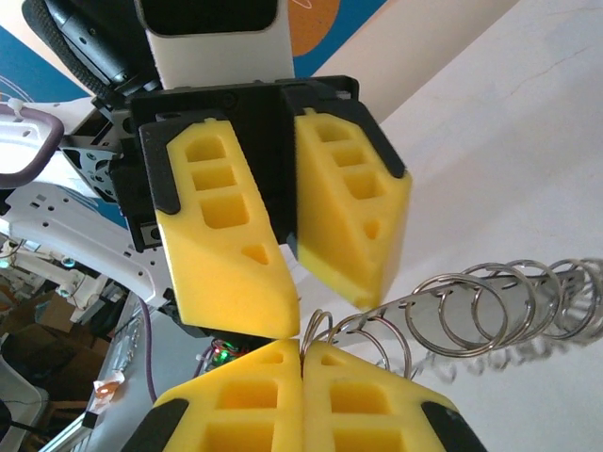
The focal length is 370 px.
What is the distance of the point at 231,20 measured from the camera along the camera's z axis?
0.123 meters

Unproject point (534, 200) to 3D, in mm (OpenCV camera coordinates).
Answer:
(222, -24, 346)

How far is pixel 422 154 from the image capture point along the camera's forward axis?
510mm

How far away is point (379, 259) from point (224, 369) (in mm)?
42

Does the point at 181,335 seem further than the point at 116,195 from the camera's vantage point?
Yes

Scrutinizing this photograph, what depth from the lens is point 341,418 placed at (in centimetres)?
5.9

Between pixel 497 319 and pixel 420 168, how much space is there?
0.844 feet

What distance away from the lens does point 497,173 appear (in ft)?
1.305

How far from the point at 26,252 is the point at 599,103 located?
146.9cm

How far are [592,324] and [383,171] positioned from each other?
24.8cm

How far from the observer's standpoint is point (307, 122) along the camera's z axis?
115 mm

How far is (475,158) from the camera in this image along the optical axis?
433 millimetres

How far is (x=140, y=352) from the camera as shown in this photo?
2.565 feet

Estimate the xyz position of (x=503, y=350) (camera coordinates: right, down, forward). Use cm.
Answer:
(16.0, 9.8, 28.7)

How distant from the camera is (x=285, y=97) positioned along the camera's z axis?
0.124 metres

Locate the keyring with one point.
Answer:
[490, 301]

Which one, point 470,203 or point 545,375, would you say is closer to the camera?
point 545,375

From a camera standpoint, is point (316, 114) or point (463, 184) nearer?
point (316, 114)
